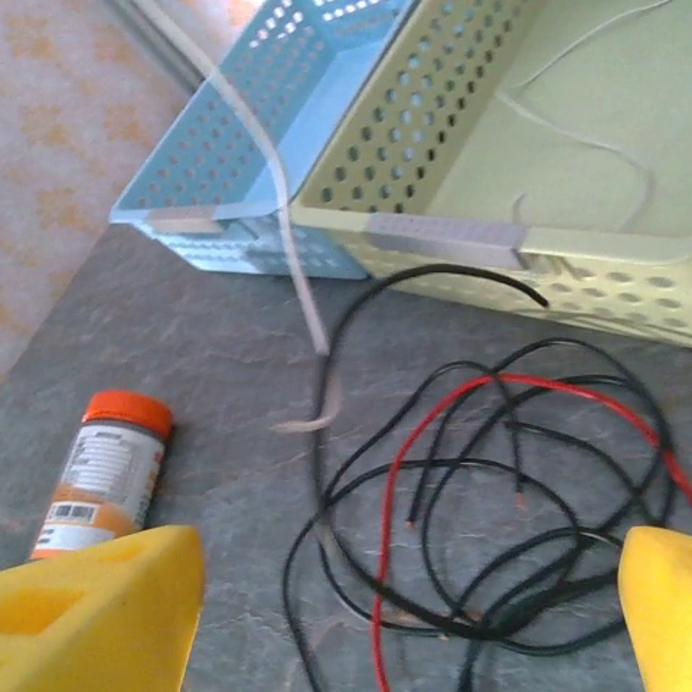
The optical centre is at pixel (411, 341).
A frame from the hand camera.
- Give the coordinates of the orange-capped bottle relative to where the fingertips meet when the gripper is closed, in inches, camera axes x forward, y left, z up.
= [9.1, 7.0, -1.5]
